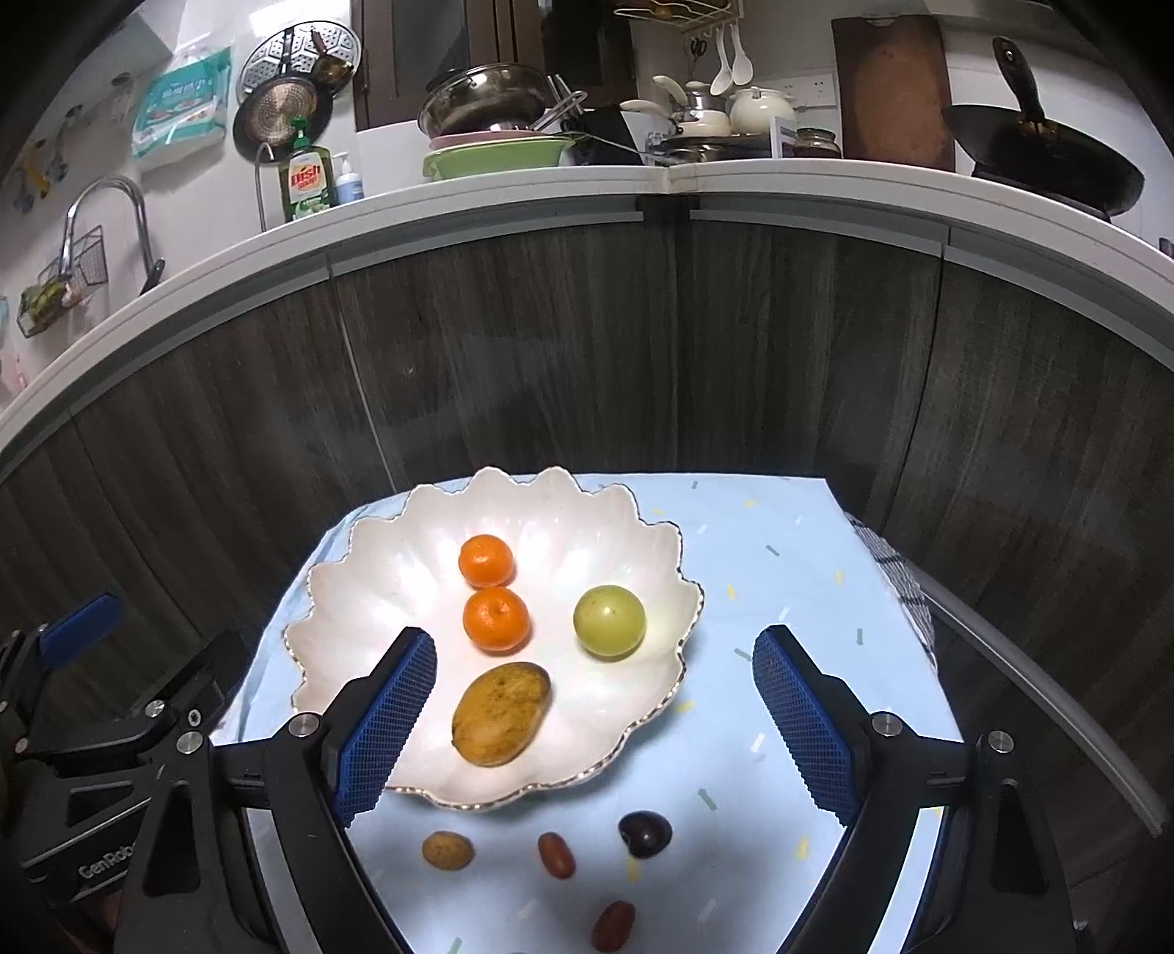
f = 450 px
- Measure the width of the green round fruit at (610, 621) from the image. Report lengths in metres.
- 0.048 metres, roughly.
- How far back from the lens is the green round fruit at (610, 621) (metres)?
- Close to 0.281 metres.
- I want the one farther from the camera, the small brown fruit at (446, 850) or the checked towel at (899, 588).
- The checked towel is further.
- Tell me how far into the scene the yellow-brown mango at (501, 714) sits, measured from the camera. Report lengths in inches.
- It's about 9.3 inches away.
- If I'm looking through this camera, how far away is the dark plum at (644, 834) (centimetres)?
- Maybe 19.0 centimetres.
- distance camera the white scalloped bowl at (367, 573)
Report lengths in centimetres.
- Looks like 33.6 centimetres.
